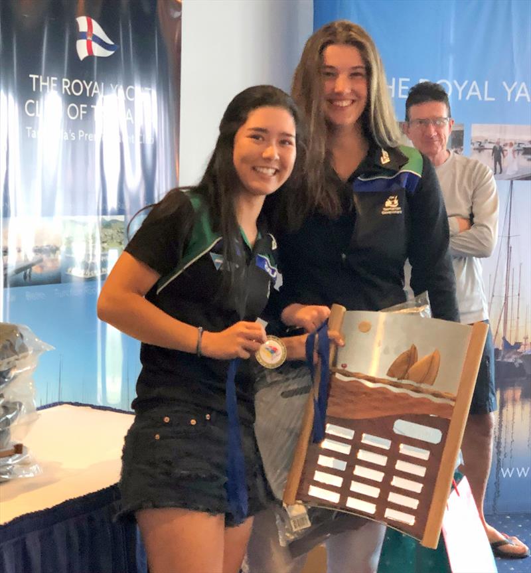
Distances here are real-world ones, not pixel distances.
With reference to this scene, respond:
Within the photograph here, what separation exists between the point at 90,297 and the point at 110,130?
0.77 metres

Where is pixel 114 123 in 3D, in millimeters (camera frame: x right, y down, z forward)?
(-697, -754, 3289)

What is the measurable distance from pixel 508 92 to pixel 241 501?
8.99 feet

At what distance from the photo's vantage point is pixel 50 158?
3.12 m

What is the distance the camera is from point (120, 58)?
3.26m

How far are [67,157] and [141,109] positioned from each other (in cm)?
43

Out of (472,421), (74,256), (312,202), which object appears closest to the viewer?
(312,202)

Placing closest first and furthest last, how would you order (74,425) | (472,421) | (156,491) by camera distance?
1. (156,491)
2. (74,425)
3. (472,421)

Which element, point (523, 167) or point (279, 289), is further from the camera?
point (523, 167)

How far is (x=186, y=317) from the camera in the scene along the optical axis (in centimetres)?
132

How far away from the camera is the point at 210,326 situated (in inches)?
52.4

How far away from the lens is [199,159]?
12.1 feet

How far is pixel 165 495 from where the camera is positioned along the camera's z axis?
127cm

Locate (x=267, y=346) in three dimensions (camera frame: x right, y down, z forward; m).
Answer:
(0.00, 0.11, 1.33)

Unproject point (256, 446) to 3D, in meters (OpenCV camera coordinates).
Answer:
(-0.02, 0.32, 1.43)

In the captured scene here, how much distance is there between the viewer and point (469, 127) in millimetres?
3408

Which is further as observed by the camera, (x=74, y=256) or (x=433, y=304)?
(x=74, y=256)

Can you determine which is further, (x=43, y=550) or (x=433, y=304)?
(x=433, y=304)

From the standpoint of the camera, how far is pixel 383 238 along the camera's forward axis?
1.55 metres

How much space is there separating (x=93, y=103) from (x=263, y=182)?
207 centimetres

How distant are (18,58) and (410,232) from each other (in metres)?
2.08

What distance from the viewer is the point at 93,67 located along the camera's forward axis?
3.19 meters

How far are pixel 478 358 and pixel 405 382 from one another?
147mm
